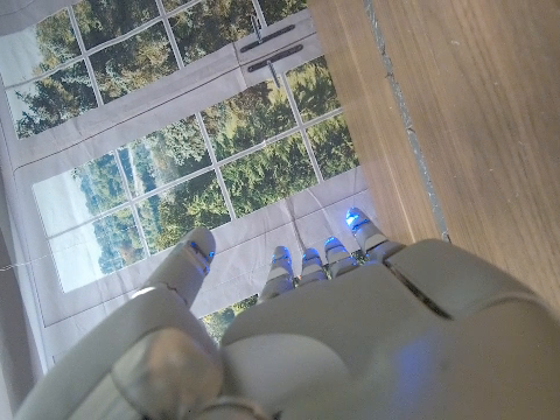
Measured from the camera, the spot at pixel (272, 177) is 22 in away.
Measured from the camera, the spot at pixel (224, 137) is 22 in away.
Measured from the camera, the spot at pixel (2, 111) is 25 in away.
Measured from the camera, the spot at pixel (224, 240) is 22 in away.
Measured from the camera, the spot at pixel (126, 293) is 22 in away.
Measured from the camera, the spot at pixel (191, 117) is 23 in away.
